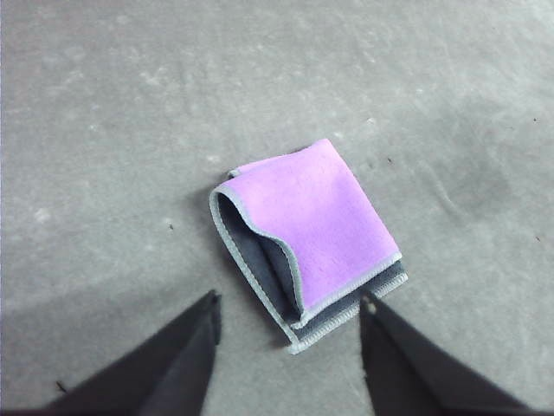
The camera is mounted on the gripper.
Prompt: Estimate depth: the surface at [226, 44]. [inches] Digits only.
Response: 15.3

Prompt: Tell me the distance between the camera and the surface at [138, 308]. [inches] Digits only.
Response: 9.8

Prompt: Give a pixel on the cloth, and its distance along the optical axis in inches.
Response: [308, 235], 10.9 inches

